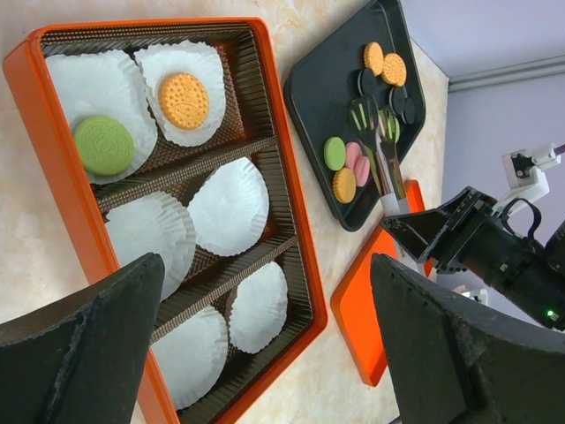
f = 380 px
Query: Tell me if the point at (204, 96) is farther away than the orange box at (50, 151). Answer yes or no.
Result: yes
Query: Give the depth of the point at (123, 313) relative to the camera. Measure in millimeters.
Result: Roughly 107 mm.
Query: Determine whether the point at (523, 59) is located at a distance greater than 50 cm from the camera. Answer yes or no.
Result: yes
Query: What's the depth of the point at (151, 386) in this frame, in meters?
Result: Close to 0.270 m.
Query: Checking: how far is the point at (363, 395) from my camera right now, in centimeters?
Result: That's 61.4 cm.
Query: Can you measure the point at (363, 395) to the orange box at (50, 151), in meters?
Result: I'd say 0.577 m.
